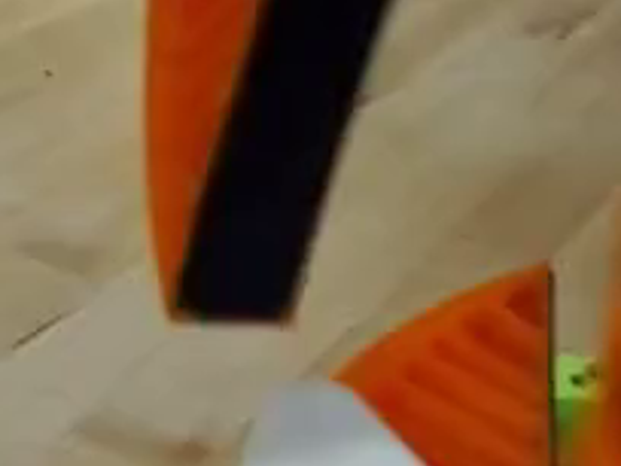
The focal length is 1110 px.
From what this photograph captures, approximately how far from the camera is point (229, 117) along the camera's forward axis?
17.7 cm

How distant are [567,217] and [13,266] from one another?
0.774ft

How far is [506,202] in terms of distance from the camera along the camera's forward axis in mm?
509

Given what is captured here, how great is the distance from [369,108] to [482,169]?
76 mm

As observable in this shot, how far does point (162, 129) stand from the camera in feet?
0.61

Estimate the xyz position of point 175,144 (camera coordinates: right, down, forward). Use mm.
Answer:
(-21, -14, 184)

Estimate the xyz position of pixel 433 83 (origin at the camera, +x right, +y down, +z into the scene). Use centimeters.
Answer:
(6.7, -8.1, 60.2)

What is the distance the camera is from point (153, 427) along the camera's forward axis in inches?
15.40

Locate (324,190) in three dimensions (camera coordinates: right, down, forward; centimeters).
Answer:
(0.3, -0.7, 18.3)

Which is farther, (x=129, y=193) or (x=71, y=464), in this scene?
(x=129, y=193)

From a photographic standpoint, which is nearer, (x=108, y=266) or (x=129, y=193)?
(x=108, y=266)

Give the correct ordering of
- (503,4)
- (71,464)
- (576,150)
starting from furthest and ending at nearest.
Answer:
1. (503,4)
2. (576,150)
3. (71,464)

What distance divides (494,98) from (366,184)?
0.11 meters

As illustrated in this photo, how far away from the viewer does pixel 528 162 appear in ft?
1.77

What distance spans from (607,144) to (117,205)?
0.24 m

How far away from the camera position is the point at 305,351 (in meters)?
0.42

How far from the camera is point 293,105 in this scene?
178 mm

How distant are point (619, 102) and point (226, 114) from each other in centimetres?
45.9

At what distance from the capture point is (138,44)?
24.53 inches

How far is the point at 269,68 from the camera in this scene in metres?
0.17

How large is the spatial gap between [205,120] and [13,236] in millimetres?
318

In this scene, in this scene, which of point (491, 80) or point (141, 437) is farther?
point (491, 80)

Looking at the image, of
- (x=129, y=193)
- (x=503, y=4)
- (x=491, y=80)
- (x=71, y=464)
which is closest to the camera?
(x=71, y=464)
